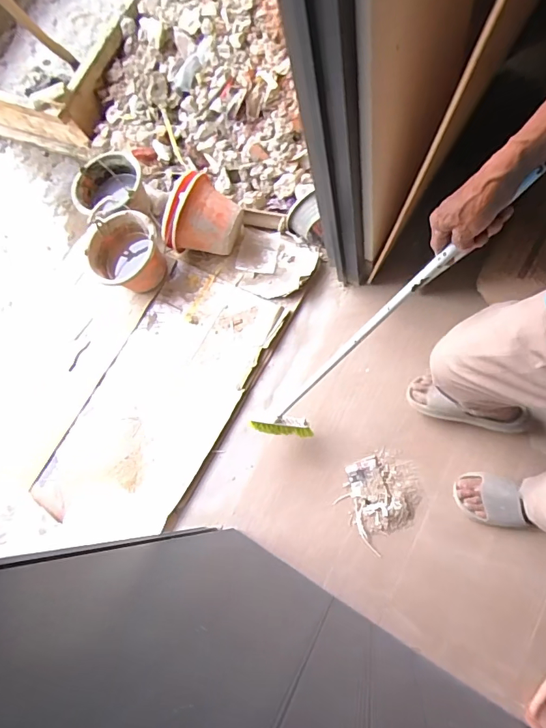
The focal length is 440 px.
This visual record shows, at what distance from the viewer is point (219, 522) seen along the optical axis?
3.935ft

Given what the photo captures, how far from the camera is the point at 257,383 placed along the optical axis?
51.18 inches

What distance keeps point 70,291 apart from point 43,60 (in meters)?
1.464

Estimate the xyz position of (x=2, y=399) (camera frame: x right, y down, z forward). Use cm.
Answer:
(-101.9, 13.4, 165.0)

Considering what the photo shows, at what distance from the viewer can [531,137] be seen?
0.433m

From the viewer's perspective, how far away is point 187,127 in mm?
1574

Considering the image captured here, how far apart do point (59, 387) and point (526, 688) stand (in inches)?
57.87

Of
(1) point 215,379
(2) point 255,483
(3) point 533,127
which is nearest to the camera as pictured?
(3) point 533,127

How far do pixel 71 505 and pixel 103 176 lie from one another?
1112mm

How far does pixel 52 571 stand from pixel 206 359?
35.98 inches

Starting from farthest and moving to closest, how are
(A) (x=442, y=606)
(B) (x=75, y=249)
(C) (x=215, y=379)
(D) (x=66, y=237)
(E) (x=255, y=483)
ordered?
1. (D) (x=66, y=237)
2. (B) (x=75, y=249)
3. (C) (x=215, y=379)
4. (E) (x=255, y=483)
5. (A) (x=442, y=606)

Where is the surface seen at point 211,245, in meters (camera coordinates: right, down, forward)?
(-0.194, -0.373, 1.383)

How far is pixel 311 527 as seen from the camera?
1.126 metres

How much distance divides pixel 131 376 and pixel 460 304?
0.993 meters

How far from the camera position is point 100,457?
1315mm

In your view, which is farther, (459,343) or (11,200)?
(11,200)

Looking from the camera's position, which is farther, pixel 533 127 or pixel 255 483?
pixel 255 483

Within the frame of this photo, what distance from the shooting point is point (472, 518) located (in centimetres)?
104.3

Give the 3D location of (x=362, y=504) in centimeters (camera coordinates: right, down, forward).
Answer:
(22.8, 35.9, 111.7)

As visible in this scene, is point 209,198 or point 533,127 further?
point 209,198

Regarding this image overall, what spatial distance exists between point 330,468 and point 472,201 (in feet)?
2.636

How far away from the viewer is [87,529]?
1.219 meters

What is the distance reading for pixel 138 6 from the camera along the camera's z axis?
174.2cm
